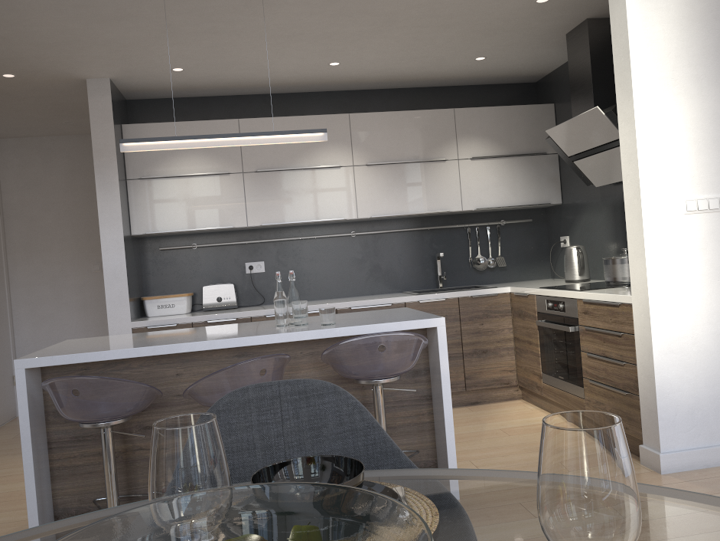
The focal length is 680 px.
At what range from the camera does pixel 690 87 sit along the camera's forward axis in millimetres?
3264

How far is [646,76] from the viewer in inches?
127

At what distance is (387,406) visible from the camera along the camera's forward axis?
3247mm

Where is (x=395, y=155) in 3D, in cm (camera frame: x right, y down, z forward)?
(27, -87, 517)

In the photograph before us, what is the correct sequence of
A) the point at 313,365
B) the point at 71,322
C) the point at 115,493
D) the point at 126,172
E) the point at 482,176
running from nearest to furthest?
1. the point at 115,493
2. the point at 313,365
3. the point at 126,172
4. the point at 482,176
5. the point at 71,322

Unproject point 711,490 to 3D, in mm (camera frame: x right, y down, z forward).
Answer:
(1555, 969, 2987)

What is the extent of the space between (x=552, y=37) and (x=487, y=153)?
1051mm

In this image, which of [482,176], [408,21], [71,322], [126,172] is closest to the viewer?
[408,21]

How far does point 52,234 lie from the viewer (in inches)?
245

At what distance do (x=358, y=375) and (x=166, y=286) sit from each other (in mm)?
2815

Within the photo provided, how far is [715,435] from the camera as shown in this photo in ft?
10.8

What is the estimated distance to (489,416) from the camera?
4.64 m

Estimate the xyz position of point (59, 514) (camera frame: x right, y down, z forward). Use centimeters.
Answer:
(-133, 108, 303)

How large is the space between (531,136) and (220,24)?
2664 mm

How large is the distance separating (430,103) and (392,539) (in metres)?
5.30

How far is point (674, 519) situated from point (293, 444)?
0.78 m

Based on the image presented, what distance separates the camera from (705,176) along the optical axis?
129 inches

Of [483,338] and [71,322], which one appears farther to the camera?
[71,322]

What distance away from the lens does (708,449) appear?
10.7 feet

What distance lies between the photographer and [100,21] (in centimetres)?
357

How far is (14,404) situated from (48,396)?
11.6ft

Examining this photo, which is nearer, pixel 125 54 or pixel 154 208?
pixel 125 54

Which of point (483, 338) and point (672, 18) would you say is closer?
point (672, 18)
